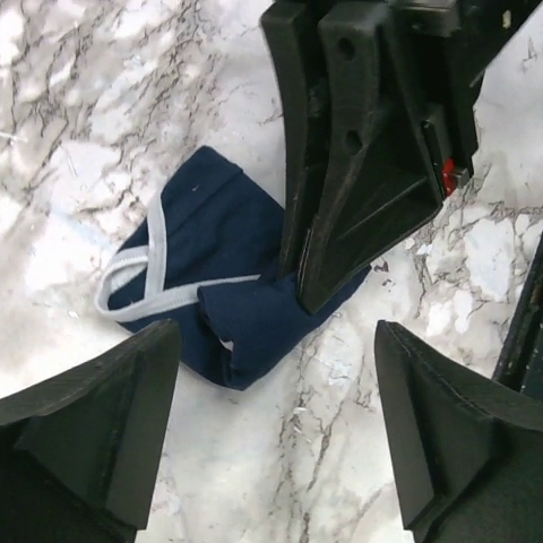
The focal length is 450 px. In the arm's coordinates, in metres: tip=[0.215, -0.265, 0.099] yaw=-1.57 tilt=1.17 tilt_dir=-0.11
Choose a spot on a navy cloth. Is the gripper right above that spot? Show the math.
Navy cloth: at (223, 225)
Spot straight below the gripper: (253, 349)
Offset right in the image ≈ -0.014 m
Offset up in the image ≈ 0.065 m
Image right, in the arm's axes = (cos(yaw), sin(yaw)) = (cos(-1.57), sin(-1.57)) = (0.001, -1.000)
Image up, in the arm's axes = (-sin(yaw), cos(yaw)) = (1.000, 0.001)
Move = offset right * image right + offset up * image up = -0.014 * (0.001, -1.000) + 0.065 * (1.000, 0.001) = (0.065, 0.014) m
New position = tip + move = (0.215, -0.265) + (0.065, 0.014) = (0.280, -0.251) m
Length of the move = sqrt(0.065^2 + 0.014^2) = 0.066 m
Lined up (within 0.02 m)? 0.066 >= 0.02, so no
